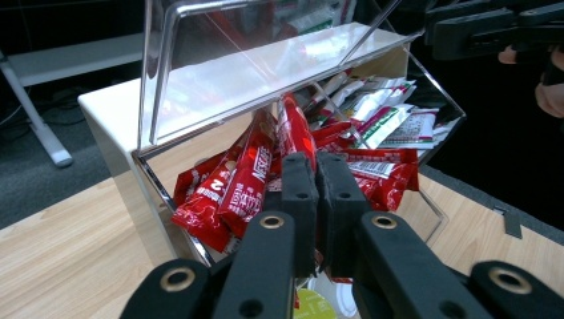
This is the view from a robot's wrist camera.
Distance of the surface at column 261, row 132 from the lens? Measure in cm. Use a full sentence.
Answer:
The surface at column 261, row 132 sits 17.6 cm from the camera.
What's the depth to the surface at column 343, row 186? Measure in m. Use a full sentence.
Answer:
The camera sees the surface at column 343, row 186 at a depth of 0.085 m.
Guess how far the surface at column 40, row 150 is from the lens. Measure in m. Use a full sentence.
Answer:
The surface at column 40, row 150 is at a depth of 1.416 m.
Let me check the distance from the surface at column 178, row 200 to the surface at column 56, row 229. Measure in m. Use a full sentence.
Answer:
distance from the surface at column 178, row 200 to the surface at column 56, row 229 is roughly 0.347 m
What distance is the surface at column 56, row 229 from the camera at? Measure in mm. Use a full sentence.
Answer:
The camera sees the surface at column 56, row 229 at a depth of 373 mm.
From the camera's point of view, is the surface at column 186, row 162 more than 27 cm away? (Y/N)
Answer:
N
